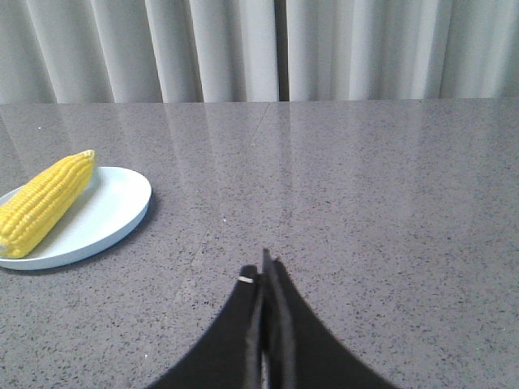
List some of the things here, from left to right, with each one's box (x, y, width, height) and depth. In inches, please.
1. yellow corn cob: [0, 150, 95, 109]; 15.4 in
2. light blue plate: [0, 167, 152, 103]; 18.9 in

